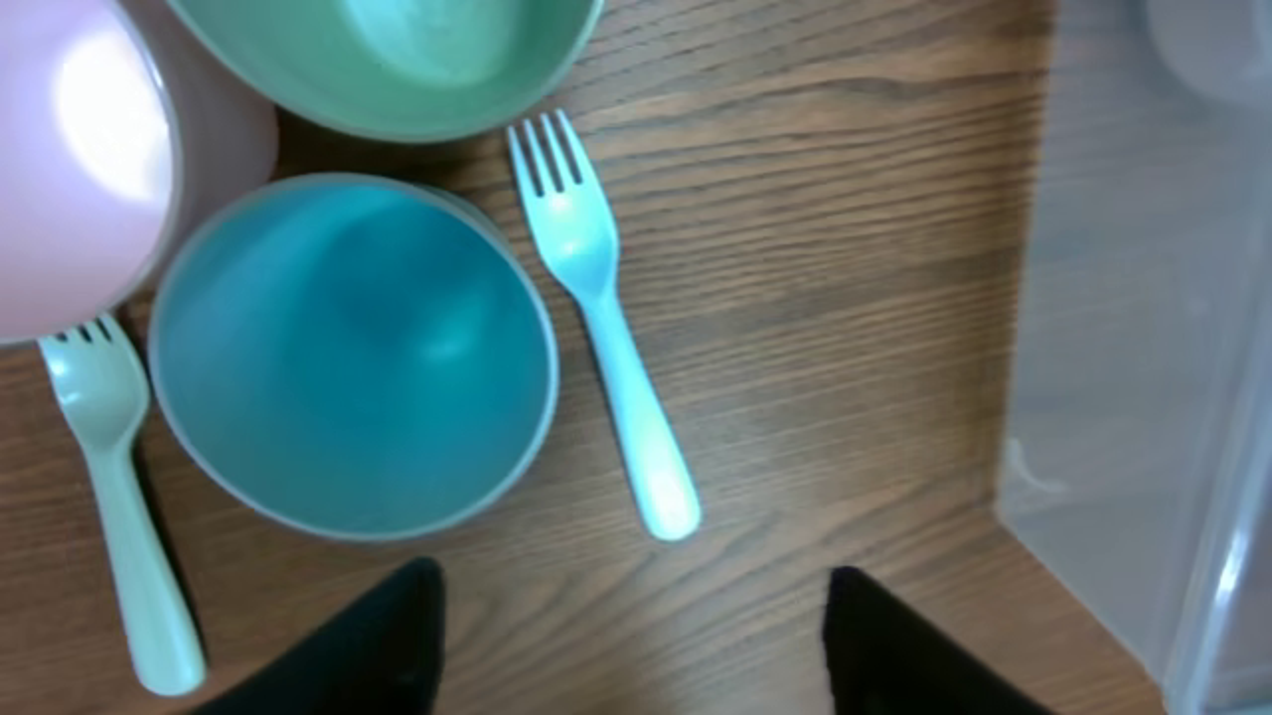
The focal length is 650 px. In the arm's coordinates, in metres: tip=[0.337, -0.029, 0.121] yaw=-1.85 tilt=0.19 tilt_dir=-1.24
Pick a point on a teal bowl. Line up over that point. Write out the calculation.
Teal bowl: at (354, 344)
Going straight down, the gripper lands at: (575, 328)
Gap right in the picture ≈ -0.065 m
Gap up in the picture ≈ 0.003 m
Picture right, in the arm's axes = (cos(yaw), sin(yaw)) = (cos(-1.85), sin(-1.85)) = (-0.276, -0.961)
Picture up, in the arm's axes = (-sin(yaw), cos(yaw)) = (0.961, -0.276)
Move = gap right × picture right + gap up × picture up = -0.065 × (-0.276, -0.961) + 0.003 × (0.961, -0.276) = (0.021, 0.062) m
Goal = tip + move = (0.337, -0.029) + (0.021, 0.062) = (0.358, 0.033) m
Distance to move = √(0.021² + 0.062²) = 0.065 m
Lined up already (within 0.02 m)? 0.065 ≥ 0.02, so no
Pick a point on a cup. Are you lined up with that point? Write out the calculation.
Cup: at (400, 70)
Going straight down, the gripper lands at: (575, 328)
Gap right in the picture ≈ -0.047 m
Gap up in the picture ≈ 0.078 m
Picture right, in the arm's axes = (cos(yaw), sin(yaw)) = (cos(-1.85), sin(-1.85)) = (-0.276, -0.961)
Picture up, in the arm's axes = (-sin(yaw), cos(yaw)) = (0.961, -0.276)
Move = gap right × picture right + gap up × picture up = -0.047 × (-0.276, -0.961) + 0.078 × (0.961, -0.276) = (0.088, 0.024) m
Goal = tip + move = (0.337, -0.029) + (0.088, 0.024) = (0.425, -0.005) m
Distance to move = √(0.088² + 0.024²) = 0.091 m
Lined up (within 0.02 m)? 0.091 ≥ 0.02, so no
